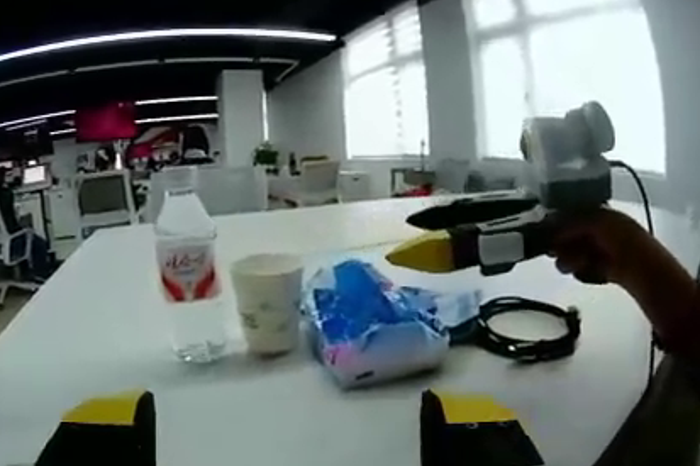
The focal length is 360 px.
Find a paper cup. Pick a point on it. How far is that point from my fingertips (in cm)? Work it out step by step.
Where the fingertips would meet: pixel (291, 363), depth ≈ 12.4 cm
Paper cup: pixel (266, 280), depth ≈ 30.1 cm
Forward = object depth - fingertip depth = 30.1 - 12.4 = 17.7 cm
Right of the fingertips ≈ -2.4 cm
Down from the fingertips ≈ -0.4 cm
Total distance = √(forward² + right² + down²) = √(17.7² + (-2.4)² + (-0.4)²) = 17.9 cm
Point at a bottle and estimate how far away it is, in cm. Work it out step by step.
Pixel: (185, 229)
Edge pixels: (159, 267), (215, 262)
Size in the image = √((215 - 159)² + (267 - 262)²) = 56 px
Physical size ≈ 4.8 cm
Depth = focal length · physical size / size in the image = 360 · 4.8 / 56 = 30.9 cm
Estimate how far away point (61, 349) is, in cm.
31.3
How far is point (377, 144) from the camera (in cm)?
419.8
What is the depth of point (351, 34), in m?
4.34
